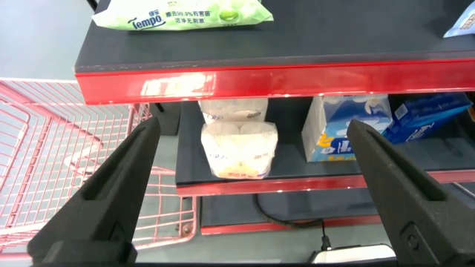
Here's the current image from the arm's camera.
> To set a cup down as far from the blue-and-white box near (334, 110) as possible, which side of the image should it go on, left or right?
left
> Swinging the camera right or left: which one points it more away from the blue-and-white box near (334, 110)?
left
